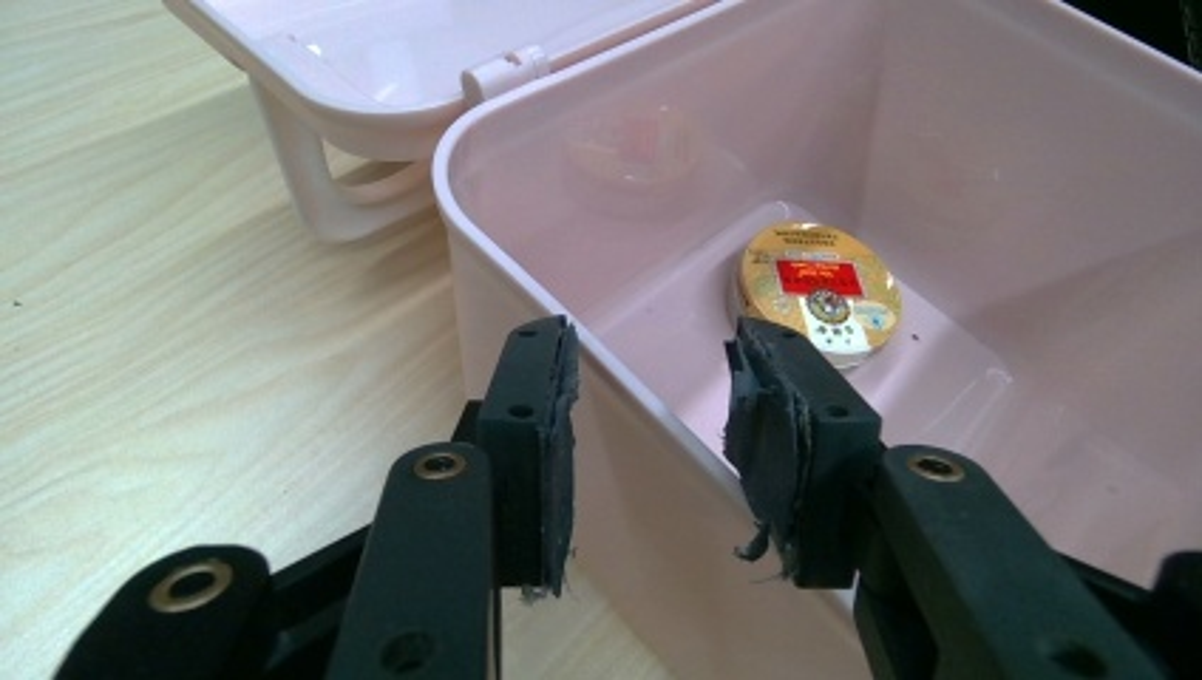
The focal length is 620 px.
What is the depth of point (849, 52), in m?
0.253
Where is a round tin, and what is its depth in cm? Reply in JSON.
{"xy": [815, 284], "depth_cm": 25.7}
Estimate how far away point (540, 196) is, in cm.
19.1
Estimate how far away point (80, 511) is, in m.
0.195
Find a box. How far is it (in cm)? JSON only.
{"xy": [970, 128], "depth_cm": 24.2}
